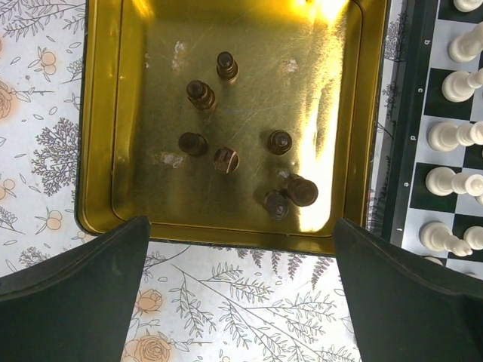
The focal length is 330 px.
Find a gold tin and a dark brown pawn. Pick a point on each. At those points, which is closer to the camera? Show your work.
Gold tin: at (304, 45), depth ≈ 22.6 cm
Dark brown pawn: at (279, 139), depth ≈ 19.2 cm
Compare the depths: 19.2 < 22.6
Answer: dark brown pawn
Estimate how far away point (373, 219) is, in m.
0.23
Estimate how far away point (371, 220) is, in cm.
23.2
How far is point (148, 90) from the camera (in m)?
0.23
